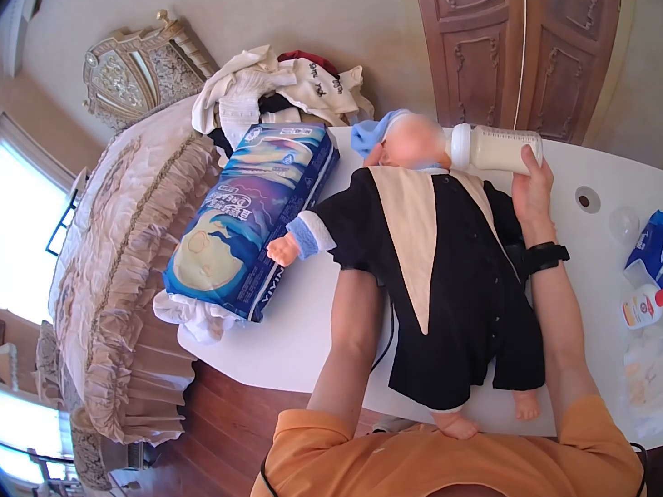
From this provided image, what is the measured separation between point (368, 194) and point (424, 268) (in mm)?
123

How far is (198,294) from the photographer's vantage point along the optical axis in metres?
0.400

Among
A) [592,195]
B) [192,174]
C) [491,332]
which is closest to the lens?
[491,332]

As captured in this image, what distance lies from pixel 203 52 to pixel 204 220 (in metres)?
1.325

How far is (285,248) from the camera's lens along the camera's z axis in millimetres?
344

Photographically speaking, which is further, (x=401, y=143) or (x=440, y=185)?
(x=401, y=143)

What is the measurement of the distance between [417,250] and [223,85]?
0.973 meters

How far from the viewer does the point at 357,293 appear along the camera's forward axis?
38.8cm

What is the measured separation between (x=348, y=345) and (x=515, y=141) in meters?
0.356

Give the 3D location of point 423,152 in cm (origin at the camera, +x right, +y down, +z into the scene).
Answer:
(13.5, -14.6, 38.7)

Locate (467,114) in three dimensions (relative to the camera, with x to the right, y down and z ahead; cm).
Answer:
(65.8, -67.2, 115.7)

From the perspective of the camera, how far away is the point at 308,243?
34.1 centimetres

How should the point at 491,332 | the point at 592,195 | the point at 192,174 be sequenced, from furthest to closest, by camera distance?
the point at 192,174
the point at 592,195
the point at 491,332

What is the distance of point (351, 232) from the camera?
0.352 meters

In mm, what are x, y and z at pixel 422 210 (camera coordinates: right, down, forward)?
(112, -48, 334)

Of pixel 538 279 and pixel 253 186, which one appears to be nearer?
pixel 538 279

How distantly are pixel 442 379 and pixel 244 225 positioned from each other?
1.187 ft

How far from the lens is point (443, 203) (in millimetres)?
332

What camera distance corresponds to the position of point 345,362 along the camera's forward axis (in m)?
0.325

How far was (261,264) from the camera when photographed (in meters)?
0.440

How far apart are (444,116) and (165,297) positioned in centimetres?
143.9

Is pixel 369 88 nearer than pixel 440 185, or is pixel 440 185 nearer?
pixel 440 185

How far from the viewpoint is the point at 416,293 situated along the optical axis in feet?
0.991
